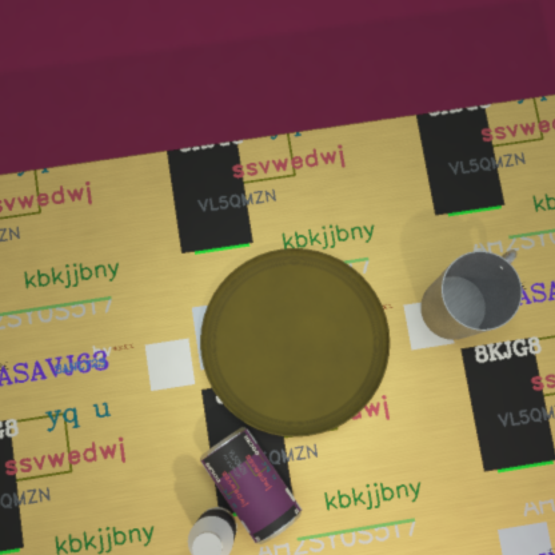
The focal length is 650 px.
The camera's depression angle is 78 degrees.
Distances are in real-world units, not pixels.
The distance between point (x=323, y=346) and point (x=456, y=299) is 0.18 metres.
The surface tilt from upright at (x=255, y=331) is 90 degrees.
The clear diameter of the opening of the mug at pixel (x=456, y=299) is 0.09 metres.
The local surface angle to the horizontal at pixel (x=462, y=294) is 0 degrees.
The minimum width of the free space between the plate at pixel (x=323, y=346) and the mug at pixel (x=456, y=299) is 0.05 metres.
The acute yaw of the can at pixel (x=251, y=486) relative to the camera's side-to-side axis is 55 degrees.
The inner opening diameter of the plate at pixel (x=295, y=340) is 0.23 metres.
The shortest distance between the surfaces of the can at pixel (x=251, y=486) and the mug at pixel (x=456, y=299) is 0.26 metres.
